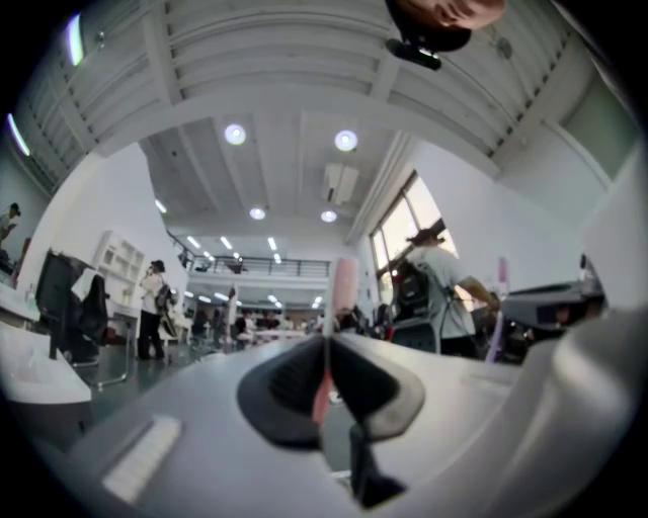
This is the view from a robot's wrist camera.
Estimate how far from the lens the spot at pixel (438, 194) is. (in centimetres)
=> Approximately 234.5 cm.
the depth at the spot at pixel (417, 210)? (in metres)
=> Somewhere near 3.402 m.
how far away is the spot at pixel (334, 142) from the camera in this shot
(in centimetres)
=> Estimated at 387.2 cm.
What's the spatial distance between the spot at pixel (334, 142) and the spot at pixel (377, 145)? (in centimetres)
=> About 128.5 cm, straight-line.
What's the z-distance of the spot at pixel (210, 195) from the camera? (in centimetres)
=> Estimated at 485.2 cm.
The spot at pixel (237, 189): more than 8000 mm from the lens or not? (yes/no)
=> no
